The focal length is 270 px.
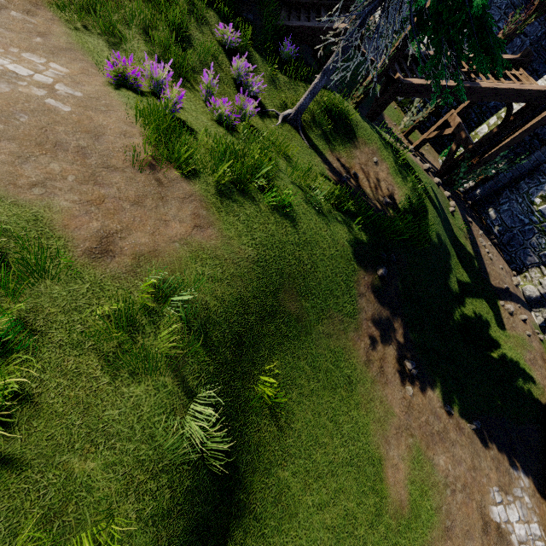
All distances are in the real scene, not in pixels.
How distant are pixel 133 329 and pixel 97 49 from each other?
6.61 meters

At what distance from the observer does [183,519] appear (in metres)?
2.85

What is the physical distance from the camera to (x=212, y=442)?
11.3ft

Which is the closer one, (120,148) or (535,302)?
(120,148)

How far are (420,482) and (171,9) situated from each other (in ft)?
38.8

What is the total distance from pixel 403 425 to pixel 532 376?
6752mm

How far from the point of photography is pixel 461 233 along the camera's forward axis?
11219 millimetres

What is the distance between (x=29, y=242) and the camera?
3.12m

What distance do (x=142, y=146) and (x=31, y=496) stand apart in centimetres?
462

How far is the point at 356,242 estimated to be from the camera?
22.3 feet

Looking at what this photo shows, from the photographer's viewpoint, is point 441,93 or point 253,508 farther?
point 441,93

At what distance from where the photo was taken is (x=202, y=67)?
23.4 feet

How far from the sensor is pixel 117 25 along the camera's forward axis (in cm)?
638

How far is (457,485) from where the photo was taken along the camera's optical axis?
18.9 feet

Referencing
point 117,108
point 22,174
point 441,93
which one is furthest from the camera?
point 441,93

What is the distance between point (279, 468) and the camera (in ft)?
13.9

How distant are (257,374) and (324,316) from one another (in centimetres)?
199

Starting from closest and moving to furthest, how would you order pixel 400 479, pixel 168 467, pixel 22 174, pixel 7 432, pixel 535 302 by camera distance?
1. pixel 7 432
2. pixel 168 467
3. pixel 22 174
4. pixel 400 479
5. pixel 535 302

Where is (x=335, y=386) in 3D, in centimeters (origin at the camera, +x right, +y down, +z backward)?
(126, 229, -548)

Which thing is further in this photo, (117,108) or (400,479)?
(400,479)

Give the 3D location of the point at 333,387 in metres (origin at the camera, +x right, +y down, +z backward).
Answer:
(1.22, 2.29, -5.46)

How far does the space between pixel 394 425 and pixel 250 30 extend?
430 inches

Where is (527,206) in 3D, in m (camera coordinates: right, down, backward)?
(11.91, -3.13, -12.77)
